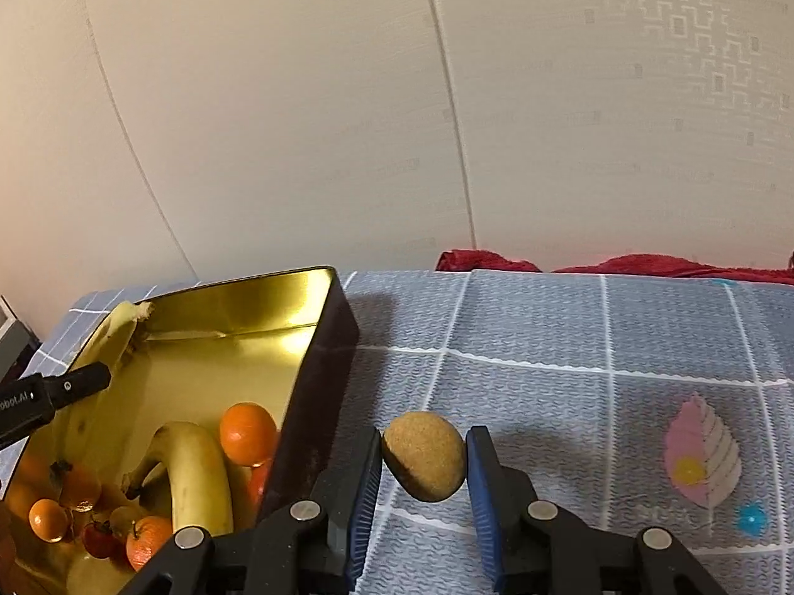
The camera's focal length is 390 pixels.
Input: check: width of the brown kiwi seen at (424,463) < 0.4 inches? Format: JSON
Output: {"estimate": false}
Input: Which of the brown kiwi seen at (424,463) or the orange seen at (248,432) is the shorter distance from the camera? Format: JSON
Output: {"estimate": "brown kiwi"}
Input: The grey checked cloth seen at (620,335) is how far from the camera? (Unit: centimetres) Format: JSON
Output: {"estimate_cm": 22.3}
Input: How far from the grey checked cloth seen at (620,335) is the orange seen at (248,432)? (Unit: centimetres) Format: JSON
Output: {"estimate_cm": 22.7}
